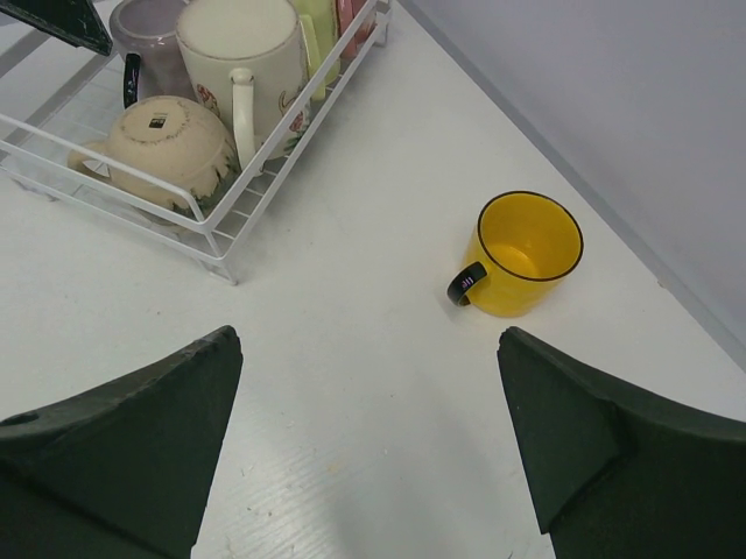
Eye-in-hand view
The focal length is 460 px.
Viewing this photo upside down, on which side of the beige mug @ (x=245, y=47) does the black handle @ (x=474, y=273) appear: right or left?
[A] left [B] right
[A] left
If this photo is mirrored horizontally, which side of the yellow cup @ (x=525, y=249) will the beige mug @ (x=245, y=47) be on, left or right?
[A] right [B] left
[A] right
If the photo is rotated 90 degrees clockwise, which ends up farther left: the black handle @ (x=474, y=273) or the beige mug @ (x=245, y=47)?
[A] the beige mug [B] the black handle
[B] the black handle
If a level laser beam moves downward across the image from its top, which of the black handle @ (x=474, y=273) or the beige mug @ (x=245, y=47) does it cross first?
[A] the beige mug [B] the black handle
[A] the beige mug
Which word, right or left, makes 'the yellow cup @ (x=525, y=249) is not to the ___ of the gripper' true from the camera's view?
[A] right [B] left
[B] left
